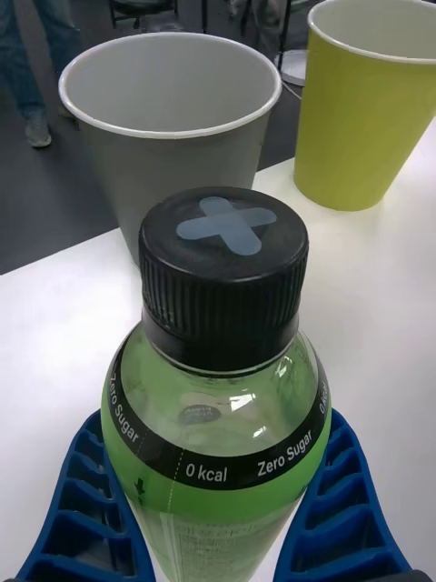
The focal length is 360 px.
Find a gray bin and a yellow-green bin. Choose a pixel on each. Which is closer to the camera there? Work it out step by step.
Gray bin: pixel (147, 120), depth ≈ 45.1 cm
Yellow-green bin: pixel (370, 85), depth ≈ 40.1 cm
Compare the depths: 40.1 < 45.1
Answer: yellow-green bin
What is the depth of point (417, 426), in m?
0.379
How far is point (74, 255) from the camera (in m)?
0.500
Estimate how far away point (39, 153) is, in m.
1.888
